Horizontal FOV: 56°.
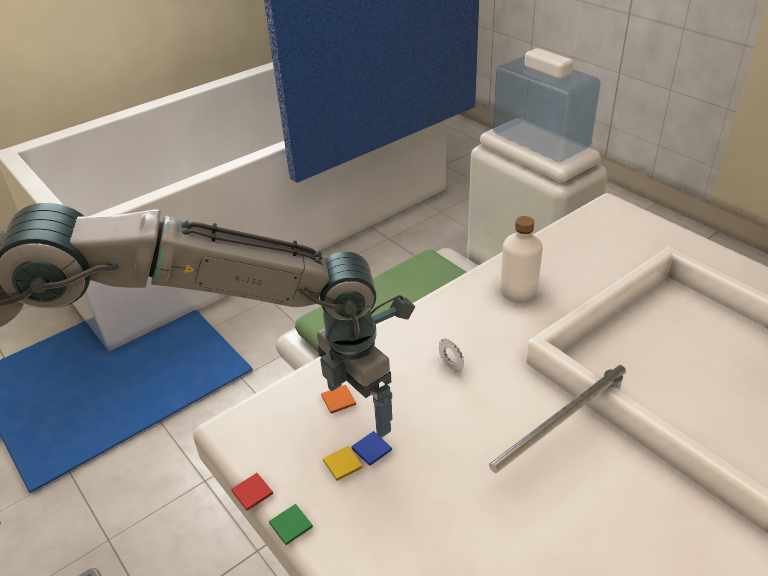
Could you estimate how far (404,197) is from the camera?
10.483 feet

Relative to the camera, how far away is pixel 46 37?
294.0 centimetres

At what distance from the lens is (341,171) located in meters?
2.88

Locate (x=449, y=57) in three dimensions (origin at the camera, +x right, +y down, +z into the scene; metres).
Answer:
(0.253, -0.889, 2.769)

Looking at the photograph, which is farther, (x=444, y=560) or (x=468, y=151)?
(x=468, y=151)

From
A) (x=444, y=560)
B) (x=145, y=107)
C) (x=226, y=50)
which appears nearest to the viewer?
(x=444, y=560)

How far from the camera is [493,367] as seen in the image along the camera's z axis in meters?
1.20

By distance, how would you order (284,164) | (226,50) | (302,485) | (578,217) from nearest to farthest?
1. (302,485)
2. (578,217)
3. (284,164)
4. (226,50)

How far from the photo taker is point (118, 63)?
3.18 meters

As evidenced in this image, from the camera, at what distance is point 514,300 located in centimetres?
132.0

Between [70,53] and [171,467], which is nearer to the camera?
[171,467]

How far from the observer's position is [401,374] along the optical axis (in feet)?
3.92

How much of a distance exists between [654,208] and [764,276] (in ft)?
6.23

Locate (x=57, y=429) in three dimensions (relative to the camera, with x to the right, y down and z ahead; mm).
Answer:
(-1047, 454, 2301)

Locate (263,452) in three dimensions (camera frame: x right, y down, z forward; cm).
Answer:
(-18.2, 24.8, 108.2)

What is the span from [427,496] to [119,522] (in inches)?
53.69

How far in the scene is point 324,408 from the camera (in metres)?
1.15

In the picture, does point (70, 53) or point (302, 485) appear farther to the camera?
point (70, 53)

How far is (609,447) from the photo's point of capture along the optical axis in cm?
106.1

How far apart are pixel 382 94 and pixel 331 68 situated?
0.877ft

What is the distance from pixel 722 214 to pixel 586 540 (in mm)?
2391

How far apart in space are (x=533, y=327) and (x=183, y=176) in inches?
92.39

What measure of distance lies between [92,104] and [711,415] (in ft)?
9.62
